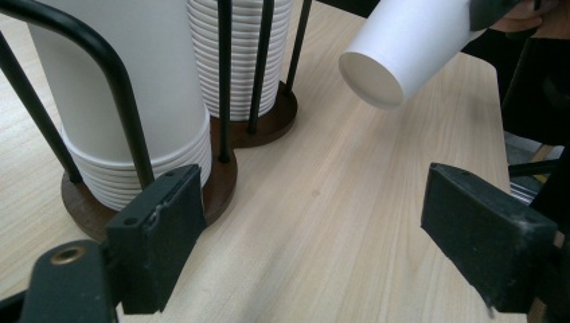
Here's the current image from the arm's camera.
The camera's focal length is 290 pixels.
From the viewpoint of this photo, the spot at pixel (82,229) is 16.3 centimeters away.
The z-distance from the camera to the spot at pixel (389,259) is 19.2 centimeters.
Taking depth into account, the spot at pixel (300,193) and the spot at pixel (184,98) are 11.1 centimeters apart.
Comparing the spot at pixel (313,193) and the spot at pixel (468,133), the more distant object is the spot at pixel (468,133).
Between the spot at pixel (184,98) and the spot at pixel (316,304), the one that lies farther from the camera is the spot at pixel (316,304).
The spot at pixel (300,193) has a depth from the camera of 21.6 centimeters.
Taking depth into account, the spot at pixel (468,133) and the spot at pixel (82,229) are 35.0 centimeters apart.
